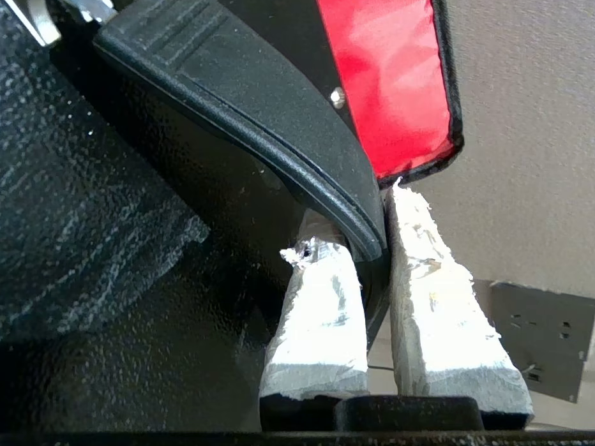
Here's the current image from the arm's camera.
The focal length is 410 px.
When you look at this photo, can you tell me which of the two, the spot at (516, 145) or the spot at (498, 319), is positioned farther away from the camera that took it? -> It would be the spot at (498, 319).
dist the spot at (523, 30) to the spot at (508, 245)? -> Close to 19.2 cm.
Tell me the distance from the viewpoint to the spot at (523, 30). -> Estimated at 25.8 cm.
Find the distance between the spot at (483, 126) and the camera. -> I'd say 31.0 cm.
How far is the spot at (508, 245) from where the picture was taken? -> I'd say 36.8 cm.
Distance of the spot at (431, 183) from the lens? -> I'd estimate 36.5 cm.
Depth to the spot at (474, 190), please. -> The spot at (474, 190) sits about 35.0 cm away.
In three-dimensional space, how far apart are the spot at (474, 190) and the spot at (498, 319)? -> I get 16.6 cm.
